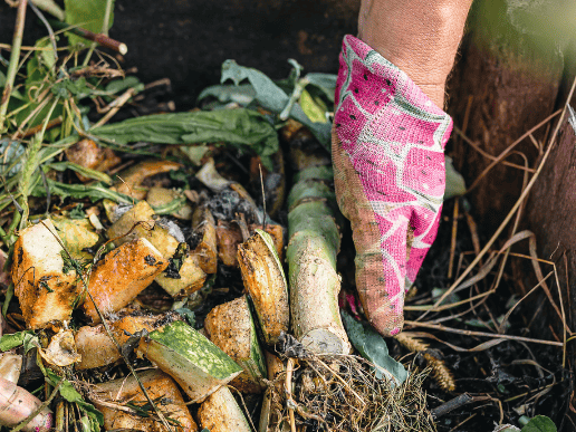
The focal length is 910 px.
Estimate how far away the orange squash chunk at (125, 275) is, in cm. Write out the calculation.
Edge pixels: (84, 311), (154, 246)
Actual size ≈ 5.7 cm
Size in pixels = √((154 − 84)² + (311 − 246)²) = 96 px
Distance = focal length × actual size / size in pixels = 910 × 5.7 / 96 = 54.0 cm
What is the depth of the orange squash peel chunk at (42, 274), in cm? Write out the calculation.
Edge pixels: (28, 226), (60, 321)
Actual size ≈ 5.9 cm
Size in pixels = √((60 − 28)² + (321 − 226)²) = 100 px
Distance = focal length × actual size / size in pixels = 910 × 5.9 / 100 = 53.7 cm
